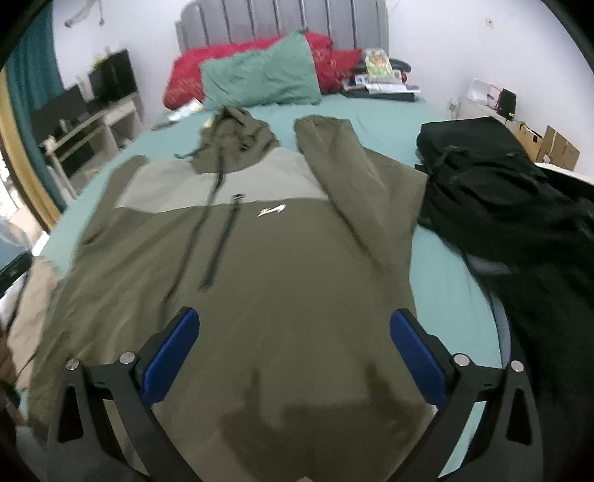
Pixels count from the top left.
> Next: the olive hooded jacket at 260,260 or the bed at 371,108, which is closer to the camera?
The olive hooded jacket is closer to the camera.
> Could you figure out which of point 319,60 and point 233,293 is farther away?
It would be point 319,60.
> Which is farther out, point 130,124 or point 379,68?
Point 130,124.
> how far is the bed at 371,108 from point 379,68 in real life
My estimate is 353 mm.
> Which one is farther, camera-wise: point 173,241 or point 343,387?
That would be point 173,241.
